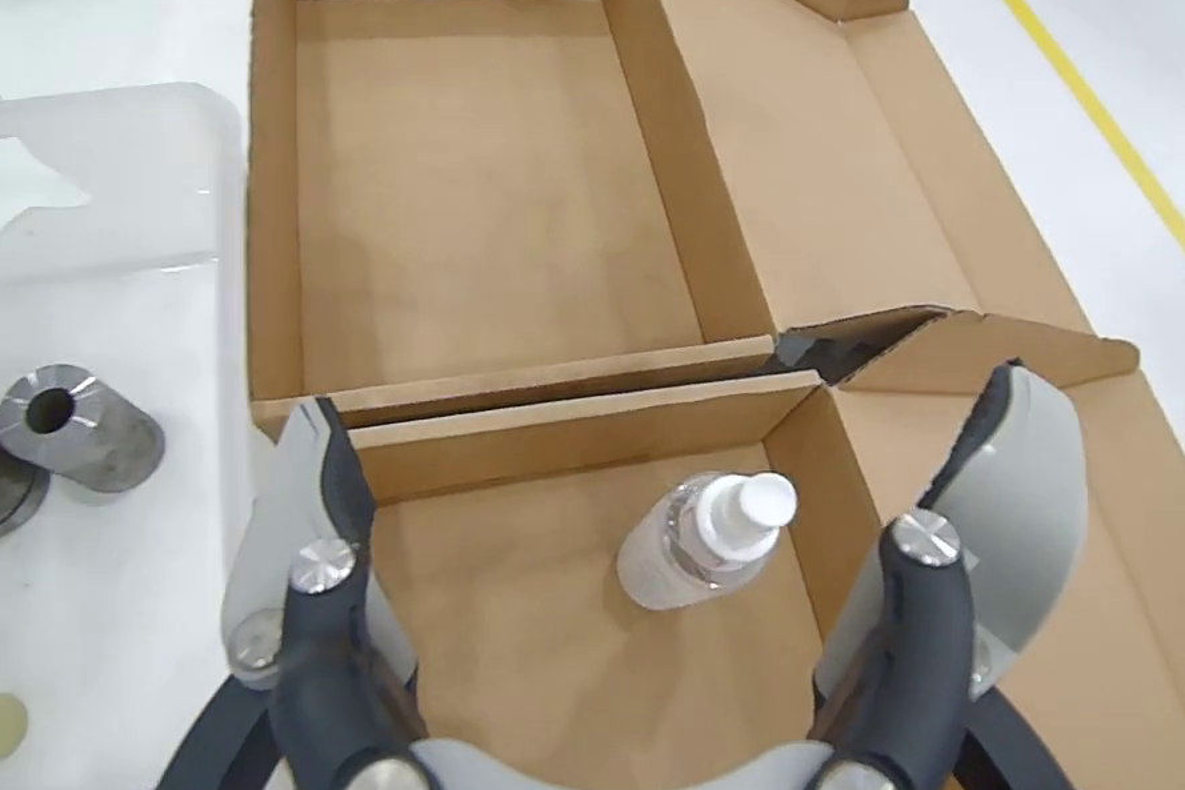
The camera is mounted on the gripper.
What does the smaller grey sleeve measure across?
4 cm
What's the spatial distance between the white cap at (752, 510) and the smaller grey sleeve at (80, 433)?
24 cm
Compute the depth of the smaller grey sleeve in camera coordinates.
23 cm
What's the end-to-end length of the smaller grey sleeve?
6 cm
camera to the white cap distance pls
17 cm
